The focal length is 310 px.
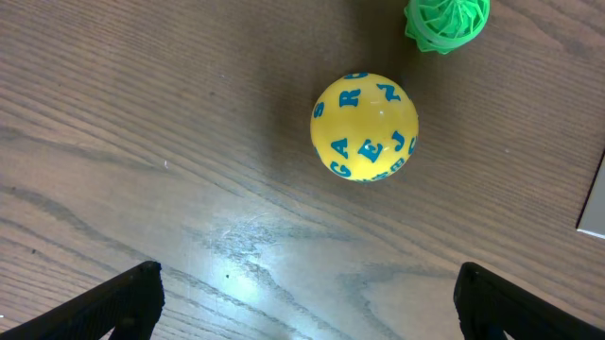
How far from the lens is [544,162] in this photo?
8.96 inches

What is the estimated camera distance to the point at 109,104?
224 mm

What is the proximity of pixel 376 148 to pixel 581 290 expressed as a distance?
21.2 centimetres

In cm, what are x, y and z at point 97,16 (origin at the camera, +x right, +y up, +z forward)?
(-15.1, 11.2, 22.1)

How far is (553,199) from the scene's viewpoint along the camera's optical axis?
22.9 cm

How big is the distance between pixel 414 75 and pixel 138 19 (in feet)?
0.674

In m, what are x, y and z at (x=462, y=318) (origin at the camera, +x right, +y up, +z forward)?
(0.049, -0.046, 0.095)

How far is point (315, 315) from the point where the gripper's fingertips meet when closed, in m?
0.157

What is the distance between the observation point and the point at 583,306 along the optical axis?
23.3cm

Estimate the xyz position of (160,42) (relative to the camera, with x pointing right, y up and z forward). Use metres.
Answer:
(-0.106, 0.094, 0.222)

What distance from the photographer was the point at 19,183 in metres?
0.226

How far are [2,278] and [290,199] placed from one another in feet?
0.739

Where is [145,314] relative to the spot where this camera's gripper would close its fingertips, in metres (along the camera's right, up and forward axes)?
(-0.045, -0.008, -0.008)

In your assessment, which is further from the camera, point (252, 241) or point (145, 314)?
point (252, 241)

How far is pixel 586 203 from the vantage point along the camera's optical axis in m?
0.230

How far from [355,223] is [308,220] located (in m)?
0.035

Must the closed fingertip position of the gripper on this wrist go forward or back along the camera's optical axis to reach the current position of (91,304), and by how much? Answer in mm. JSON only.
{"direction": "back", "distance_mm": 28}

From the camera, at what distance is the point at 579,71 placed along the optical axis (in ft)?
0.738

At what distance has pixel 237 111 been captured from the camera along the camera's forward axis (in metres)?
0.225

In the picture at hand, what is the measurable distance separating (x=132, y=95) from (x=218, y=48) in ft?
0.237

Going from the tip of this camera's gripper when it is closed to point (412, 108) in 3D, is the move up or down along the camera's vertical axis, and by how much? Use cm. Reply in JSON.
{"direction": "up", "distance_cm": 6.9}

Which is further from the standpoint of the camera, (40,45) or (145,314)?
(40,45)

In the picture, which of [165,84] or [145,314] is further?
[165,84]

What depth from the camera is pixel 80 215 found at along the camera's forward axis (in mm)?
227

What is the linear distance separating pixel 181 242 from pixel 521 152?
0.263 meters
